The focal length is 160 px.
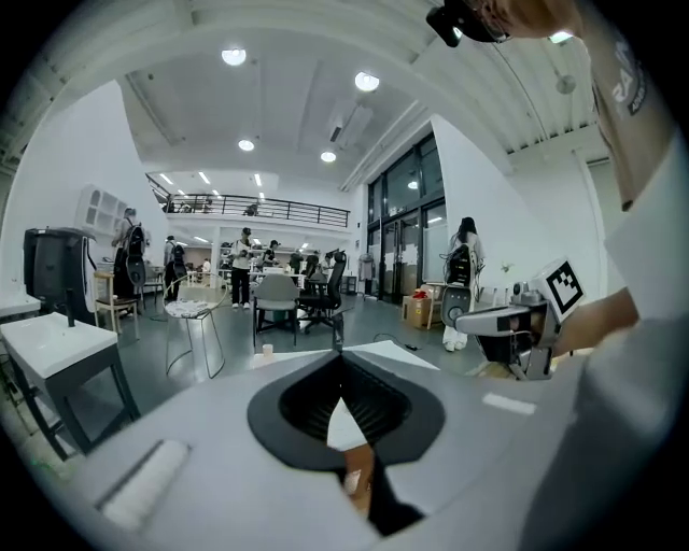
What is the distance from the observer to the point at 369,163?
5080mm

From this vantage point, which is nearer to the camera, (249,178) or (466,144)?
(466,144)

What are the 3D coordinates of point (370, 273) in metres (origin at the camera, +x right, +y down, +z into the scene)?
(0.966, -0.008, 5.495)

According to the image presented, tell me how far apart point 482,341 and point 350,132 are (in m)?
5.917

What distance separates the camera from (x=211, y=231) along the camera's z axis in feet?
15.315

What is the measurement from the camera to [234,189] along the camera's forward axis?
5595 millimetres

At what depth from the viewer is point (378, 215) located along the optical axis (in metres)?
5.523

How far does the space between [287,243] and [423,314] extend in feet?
17.120

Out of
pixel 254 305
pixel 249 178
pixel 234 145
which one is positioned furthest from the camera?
pixel 249 178

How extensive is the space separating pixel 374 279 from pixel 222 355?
4.928 metres

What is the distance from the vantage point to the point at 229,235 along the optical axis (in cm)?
502.9

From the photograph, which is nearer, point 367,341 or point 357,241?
point 367,341

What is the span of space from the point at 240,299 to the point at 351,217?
502.2 centimetres

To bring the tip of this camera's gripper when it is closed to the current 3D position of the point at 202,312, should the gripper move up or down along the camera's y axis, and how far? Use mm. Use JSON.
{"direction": "down", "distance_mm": 219}

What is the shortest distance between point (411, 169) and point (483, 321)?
5.356 metres

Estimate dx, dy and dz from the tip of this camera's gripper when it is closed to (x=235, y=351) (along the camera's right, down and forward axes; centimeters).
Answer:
(-107.5, 71.8, 125.0)

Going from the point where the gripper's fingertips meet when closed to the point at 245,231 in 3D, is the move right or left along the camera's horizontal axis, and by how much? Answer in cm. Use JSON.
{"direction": "left", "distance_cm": 204.3}

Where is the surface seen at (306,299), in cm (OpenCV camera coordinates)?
(-48.0, 34.0, 210.6)

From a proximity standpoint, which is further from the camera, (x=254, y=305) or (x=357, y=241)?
(x=357, y=241)

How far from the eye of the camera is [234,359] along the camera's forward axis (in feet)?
3.989

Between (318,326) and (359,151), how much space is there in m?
6.075

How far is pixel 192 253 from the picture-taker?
450.2cm

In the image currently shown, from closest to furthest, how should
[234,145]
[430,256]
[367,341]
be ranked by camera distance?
[367,341] < [430,256] < [234,145]

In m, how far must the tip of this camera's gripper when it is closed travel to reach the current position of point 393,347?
0.696

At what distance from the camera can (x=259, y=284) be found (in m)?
1.490

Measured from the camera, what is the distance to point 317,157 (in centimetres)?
551.1

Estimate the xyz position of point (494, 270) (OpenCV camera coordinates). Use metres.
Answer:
(2.309, -0.053, 1.941)
